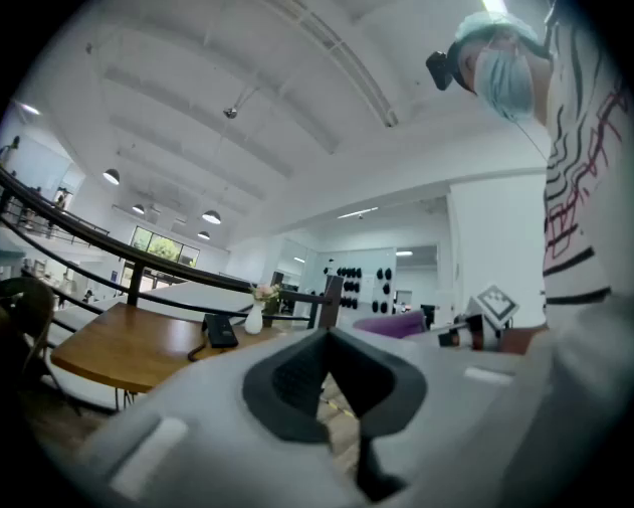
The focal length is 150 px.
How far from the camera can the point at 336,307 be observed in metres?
2.110

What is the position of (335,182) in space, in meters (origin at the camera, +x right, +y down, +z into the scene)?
(0.311, -1.245, 2.483)

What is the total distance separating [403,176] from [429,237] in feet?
8.467

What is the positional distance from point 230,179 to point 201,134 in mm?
1527

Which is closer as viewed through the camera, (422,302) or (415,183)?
(415,183)

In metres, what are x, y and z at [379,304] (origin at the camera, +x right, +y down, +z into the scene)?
(1.716, 1.392, 3.886)

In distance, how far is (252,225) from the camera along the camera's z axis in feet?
14.329

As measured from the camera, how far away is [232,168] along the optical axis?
3685mm

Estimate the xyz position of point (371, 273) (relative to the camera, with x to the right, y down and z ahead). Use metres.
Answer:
(1.595, 0.563, 4.282)

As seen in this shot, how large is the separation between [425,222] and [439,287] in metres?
1.734

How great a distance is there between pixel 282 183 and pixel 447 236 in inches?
183.19

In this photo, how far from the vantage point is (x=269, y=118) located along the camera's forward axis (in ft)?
8.091

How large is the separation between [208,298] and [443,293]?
13.005 feet

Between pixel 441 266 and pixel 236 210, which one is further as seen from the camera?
pixel 236 210

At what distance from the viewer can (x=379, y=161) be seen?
6.550 ft

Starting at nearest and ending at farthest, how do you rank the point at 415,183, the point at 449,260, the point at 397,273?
the point at 415,183 → the point at 449,260 → the point at 397,273

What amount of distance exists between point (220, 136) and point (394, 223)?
16.858ft

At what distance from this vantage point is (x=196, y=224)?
489.6 cm

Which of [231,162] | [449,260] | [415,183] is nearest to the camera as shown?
[415,183]

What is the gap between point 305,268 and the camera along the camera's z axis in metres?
5.145

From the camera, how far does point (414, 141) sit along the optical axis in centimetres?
168.2

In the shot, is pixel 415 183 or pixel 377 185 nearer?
pixel 415 183

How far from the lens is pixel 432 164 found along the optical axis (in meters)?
1.400
